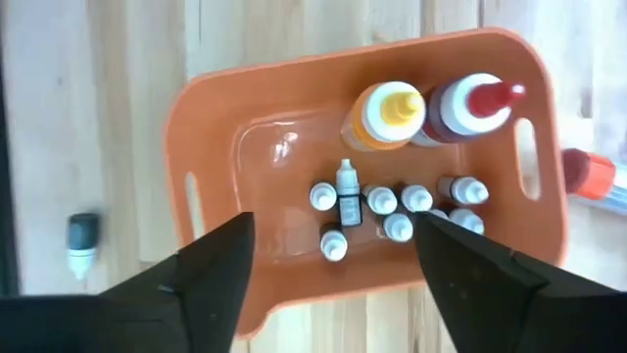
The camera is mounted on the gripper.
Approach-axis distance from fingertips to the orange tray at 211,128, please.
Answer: Approximately 107 mm.
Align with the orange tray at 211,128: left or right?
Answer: Hmm, left.
